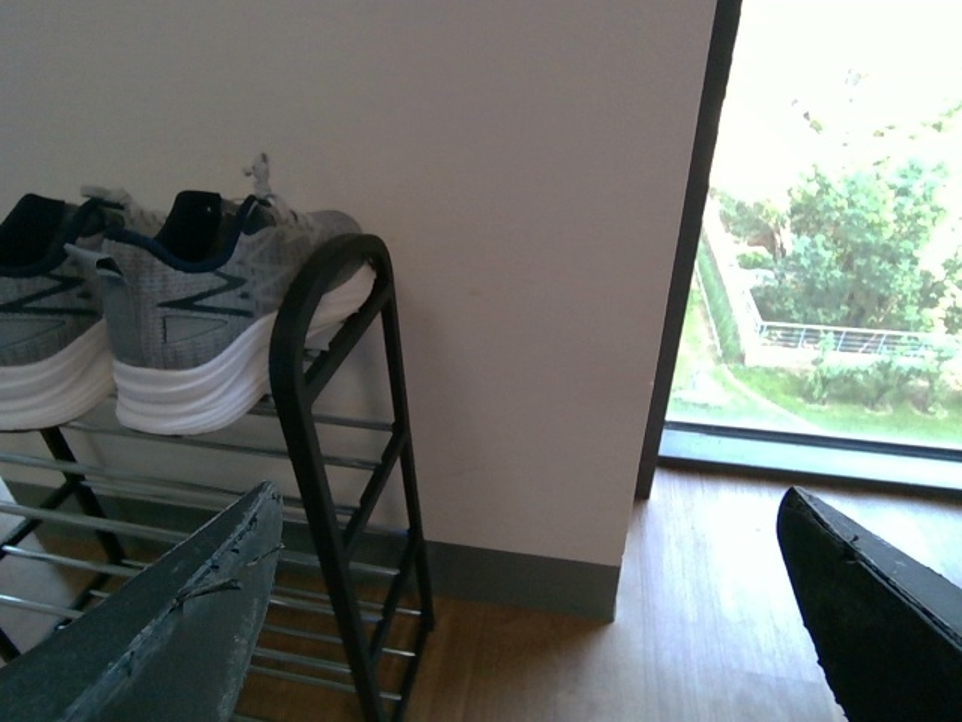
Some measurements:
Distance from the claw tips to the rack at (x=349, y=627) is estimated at 44.8 centimeters.
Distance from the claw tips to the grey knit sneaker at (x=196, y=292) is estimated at 30.1 centimeters.
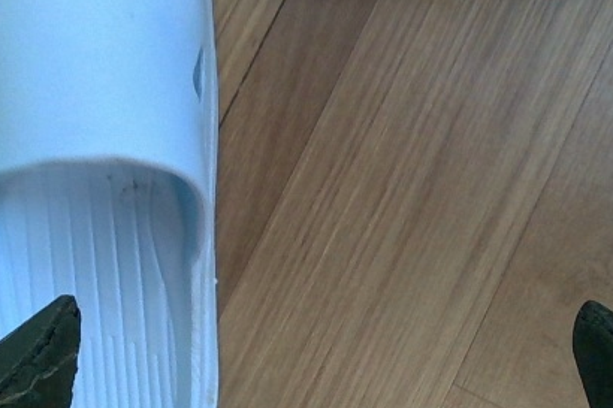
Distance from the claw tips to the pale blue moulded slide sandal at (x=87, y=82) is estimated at 13.4 centimeters.
